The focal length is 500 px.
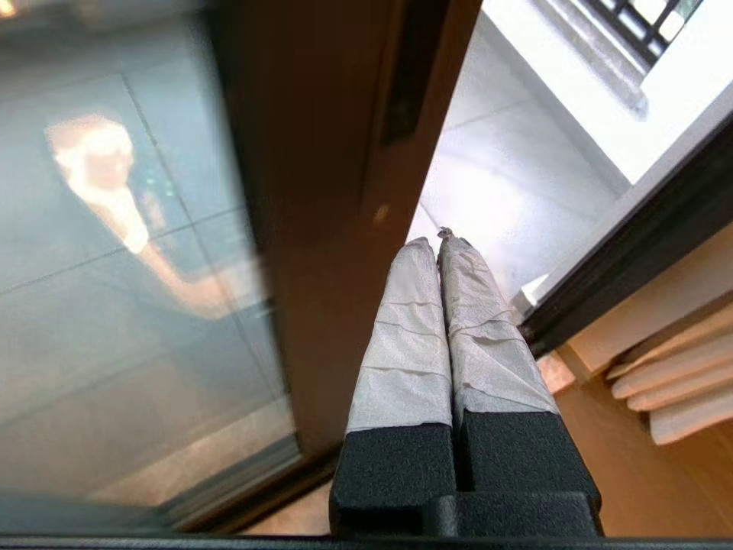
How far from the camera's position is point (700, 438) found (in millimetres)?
1191

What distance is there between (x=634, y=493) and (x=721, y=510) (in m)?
0.226

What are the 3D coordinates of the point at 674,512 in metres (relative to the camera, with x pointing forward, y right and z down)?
(1.105, 0.720, 0.555)

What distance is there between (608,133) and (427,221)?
0.649m

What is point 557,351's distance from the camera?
1.235 meters

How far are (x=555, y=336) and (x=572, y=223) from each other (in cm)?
44.9

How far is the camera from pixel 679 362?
989 mm

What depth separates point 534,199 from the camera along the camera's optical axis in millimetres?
1508

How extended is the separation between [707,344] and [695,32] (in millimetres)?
806

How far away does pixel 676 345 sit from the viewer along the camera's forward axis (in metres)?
0.974

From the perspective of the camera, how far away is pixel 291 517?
102.4 centimetres

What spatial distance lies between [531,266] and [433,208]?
1.085ft

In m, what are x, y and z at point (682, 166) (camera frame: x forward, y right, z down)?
(0.728, 0.481, -0.166)

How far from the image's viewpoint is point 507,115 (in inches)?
65.05

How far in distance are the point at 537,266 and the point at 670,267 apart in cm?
54.6

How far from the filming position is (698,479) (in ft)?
3.752

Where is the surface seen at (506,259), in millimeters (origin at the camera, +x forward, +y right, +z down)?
(1401, 399, -43)

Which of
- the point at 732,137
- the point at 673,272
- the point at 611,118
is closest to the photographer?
the point at 732,137

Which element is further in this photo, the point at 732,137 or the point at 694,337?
the point at 694,337

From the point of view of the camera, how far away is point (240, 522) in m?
1.009

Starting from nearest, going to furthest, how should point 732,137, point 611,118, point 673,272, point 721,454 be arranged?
1. point 732,137
2. point 673,272
3. point 721,454
4. point 611,118

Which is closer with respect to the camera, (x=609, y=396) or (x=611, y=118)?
(x=609, y=396)
